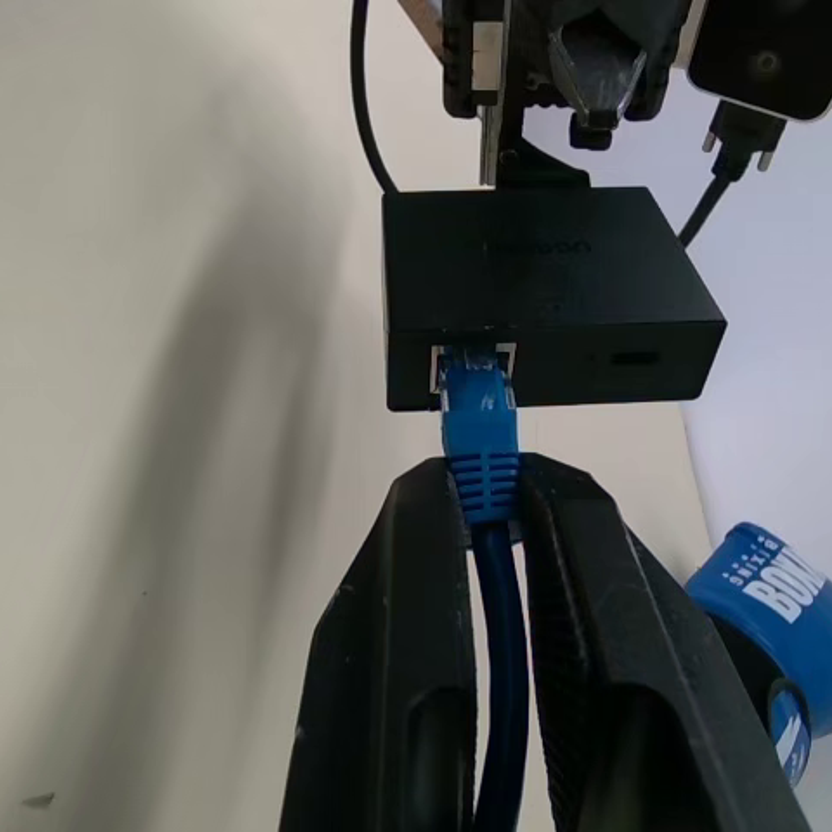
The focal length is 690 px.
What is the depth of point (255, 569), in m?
0.19
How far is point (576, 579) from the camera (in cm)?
6.7
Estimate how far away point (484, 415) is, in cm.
10.5
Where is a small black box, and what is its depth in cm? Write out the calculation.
Pixel: (576, 276)
Opposite edges: (386, 302), (708, 293)
Span in pixels = sqrt((708 - 386)**2 + (302 - 293)**2) = 322 px
Physical span ~ 6.0 cm
Depth = focal length * physical span / span in pixels = 690 * 6.0 / 322 = 12.9 cm
